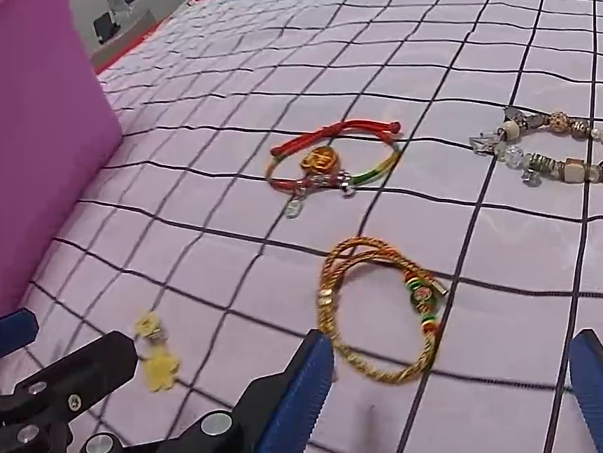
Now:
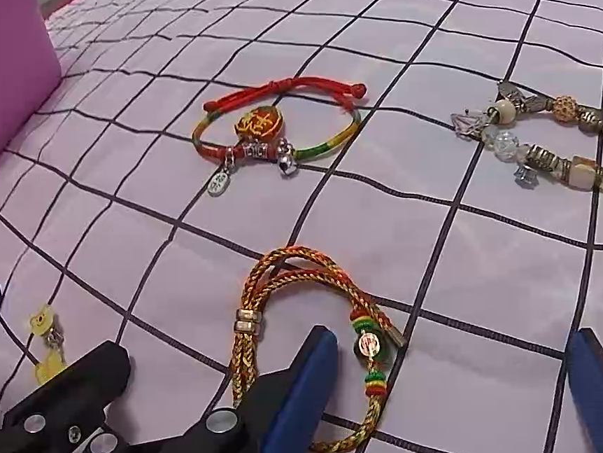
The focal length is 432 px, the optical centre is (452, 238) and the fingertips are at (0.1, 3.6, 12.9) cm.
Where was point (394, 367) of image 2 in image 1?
[445, 312]
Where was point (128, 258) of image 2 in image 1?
[224, 270]
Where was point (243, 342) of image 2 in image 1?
[325, 313]
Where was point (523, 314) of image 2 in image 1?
[537, 266]
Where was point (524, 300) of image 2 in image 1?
[537, 257]
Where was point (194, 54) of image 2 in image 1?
[251, 109]
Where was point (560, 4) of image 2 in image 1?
[553, 31]
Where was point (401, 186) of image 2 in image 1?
[437, 194]
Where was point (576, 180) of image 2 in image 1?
[570, 176]
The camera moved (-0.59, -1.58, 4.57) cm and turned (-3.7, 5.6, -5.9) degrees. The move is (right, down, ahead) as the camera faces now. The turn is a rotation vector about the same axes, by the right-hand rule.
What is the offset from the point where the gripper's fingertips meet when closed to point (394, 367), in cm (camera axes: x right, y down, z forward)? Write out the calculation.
In image 1: (445, 312)
Lens distortion: small
With the camera's turn undone = (445, 312) rotated by (3.7, -5.6, 5.9) degrees = (397, 281)
Parallax in y = 281 − 367 = -86 px
Pixels from centre = 281 − 238 = 43 px
Depth = (focal length × move down − pixels from centre × move ahead) / parallax = (432 × (-1.58) − 43 × 4.57) / (-86) = (-682.56 − 196.51) / (-86) = -879.07 / (-86) = 10.2 cm
Right of the camera ≈ -1.4 cm
Down from the camera ≈ 3.2 cm
From the fingertips = (right, down, depth) − fingertips = (-1.4, 3.2, 10.2) − (0.1, 3.6, 12.9) = (-1.5, -0.4, -2.7) cm
Between the fingers? maybe
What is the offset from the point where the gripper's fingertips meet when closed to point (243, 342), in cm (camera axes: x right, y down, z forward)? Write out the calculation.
In image 1: (325, 313)
Lens distortion: too large to triangulate
Depth ≈ 11.1 cm
Right of the camera ≈ -6.0 cm
Down from the camera ≈ 3.0 cm
From the fingertips = (right, down, depth) − fingertips = (-6.0, 3.0, 11.1) − (0.1, 3.6, 12.9) = (-6.1, -0.6, -1.8) cm
Between the fingers? no
